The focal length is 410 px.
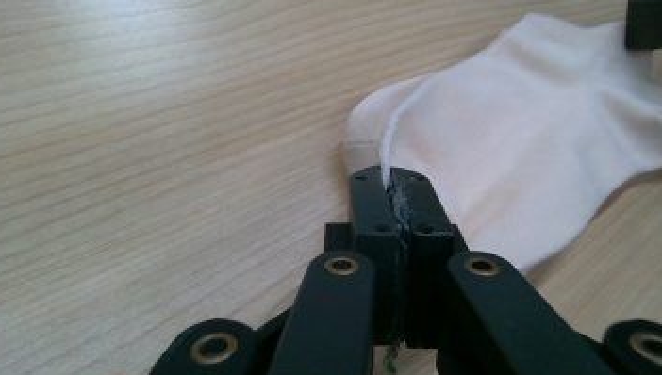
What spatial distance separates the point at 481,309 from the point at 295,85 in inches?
4.73

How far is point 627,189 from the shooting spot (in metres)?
0.17

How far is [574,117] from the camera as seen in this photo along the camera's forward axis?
0.17 meters

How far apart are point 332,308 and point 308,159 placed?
85 mm

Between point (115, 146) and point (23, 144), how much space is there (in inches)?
0.93

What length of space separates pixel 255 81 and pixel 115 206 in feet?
0.22

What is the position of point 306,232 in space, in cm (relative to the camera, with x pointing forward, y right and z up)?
(12.7, -0.7, -1.4)

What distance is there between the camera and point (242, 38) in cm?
16.6

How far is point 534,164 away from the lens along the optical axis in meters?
0.16

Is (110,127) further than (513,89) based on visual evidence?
No

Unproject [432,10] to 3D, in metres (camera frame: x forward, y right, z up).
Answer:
(0.215, 0.054, 0.093)

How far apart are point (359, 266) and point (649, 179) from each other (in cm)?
18.1

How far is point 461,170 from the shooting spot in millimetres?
147

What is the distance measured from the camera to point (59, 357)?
0.09 m

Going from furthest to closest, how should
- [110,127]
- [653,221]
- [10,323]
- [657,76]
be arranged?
[657,76]
[653,221]
[110,127]
[10,323]

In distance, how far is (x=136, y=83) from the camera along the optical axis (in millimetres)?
141

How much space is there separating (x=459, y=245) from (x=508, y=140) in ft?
0.31

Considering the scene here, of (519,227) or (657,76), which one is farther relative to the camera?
(657,76)

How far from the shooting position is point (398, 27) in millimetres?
198

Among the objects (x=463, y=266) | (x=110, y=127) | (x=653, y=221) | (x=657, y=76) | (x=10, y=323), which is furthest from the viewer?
(x=657, y=76)

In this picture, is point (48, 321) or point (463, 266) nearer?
point (463, 266)

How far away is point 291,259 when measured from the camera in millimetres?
121

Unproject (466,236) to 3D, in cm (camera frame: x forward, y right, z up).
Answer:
(12.6, 4.2, -1.5)
